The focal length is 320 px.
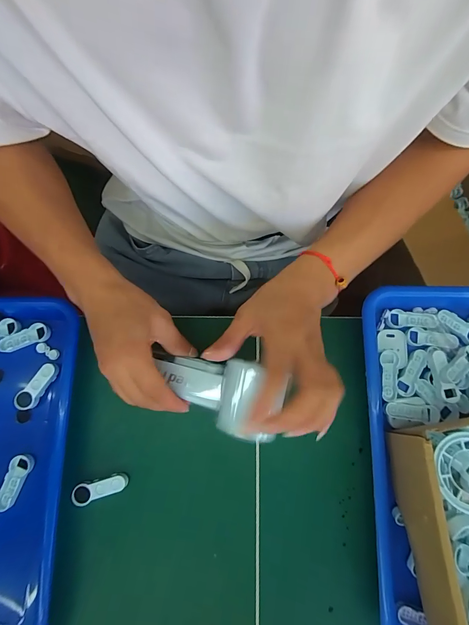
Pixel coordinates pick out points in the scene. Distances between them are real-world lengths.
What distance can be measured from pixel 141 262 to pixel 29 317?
158mm

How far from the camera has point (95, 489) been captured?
0.30 metres

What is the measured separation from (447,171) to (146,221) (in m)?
0.33

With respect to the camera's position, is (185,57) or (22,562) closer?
(185,57)

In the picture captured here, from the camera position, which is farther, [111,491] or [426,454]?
[111,491]

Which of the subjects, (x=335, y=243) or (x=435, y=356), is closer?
(x=335, y=243)

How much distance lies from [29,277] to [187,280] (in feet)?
1.74

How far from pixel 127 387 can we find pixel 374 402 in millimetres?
226

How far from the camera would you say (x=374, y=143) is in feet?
0.70

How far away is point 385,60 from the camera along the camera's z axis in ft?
0.55

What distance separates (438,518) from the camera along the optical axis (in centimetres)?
22.9

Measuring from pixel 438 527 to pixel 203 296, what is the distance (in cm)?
35.7

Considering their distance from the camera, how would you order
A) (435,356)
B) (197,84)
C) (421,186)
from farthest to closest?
(435,356) → (421,186) → (197,84)

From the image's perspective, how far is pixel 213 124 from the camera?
0.707 ft

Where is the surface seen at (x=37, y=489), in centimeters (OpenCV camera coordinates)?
(-19.1, 17.1, 31.0)

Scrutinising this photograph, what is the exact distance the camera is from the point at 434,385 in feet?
1.04

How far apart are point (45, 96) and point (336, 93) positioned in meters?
0.18

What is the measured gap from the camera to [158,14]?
16.0cm

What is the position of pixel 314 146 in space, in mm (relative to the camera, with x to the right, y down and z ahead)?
(52, -108, 208)

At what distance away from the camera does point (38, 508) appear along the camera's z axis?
1.011 feet

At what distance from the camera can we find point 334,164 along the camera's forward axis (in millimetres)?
216

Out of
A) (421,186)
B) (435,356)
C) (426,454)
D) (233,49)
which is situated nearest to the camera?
(233,49)

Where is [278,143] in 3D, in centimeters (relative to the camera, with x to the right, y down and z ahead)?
(3.0, -11.3, 21.6)
